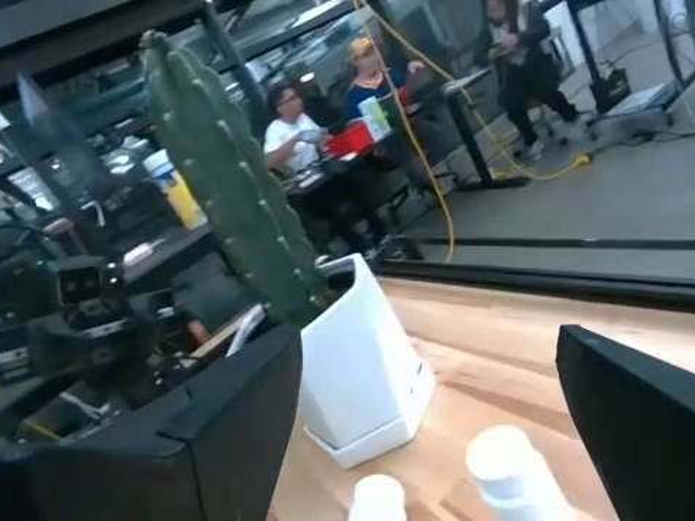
1. Treated as a south-up map, would the white cap @ (378, 501) lie to the south of the green cactus @ (201, 128)?
no
2. Which way, left or right in the camera's view, would the green cactus @ (201, 128) move if kicked on the side turned away from the white cap @ (378, 501)?
right
3. If the green cactus @ (201, 128) were nudged slightly leftward in the image, would it get farther sideways from the white cap @ (378, 501)?
yes
4. Could a small leftward step, from the camera's view, help line the gripper up with the bottle @ (507, 468)?
no
